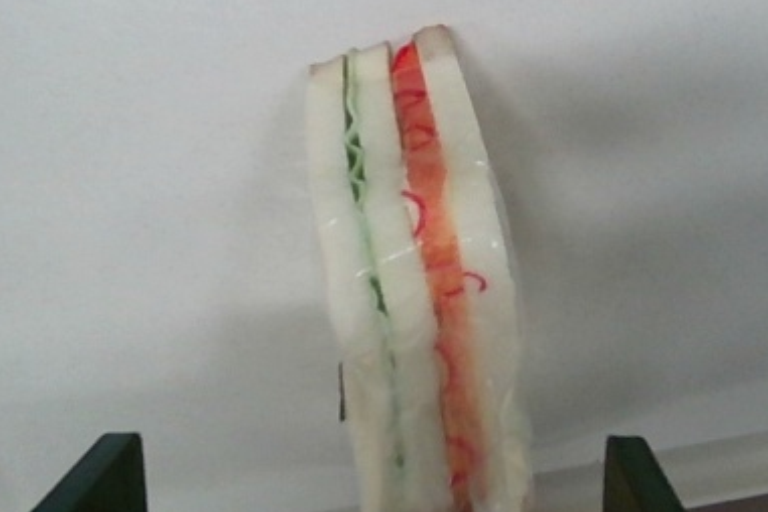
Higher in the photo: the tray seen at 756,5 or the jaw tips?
The tray seen at 756,5
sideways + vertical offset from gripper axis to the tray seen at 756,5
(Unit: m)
0.112m right, 0.097m up
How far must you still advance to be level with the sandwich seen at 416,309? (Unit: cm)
Approximately 3.6cm
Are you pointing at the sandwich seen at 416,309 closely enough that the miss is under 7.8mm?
Nope
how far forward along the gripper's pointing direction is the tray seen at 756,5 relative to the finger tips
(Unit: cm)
Approximately 9.7cm
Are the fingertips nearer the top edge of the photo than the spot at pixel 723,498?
Yep
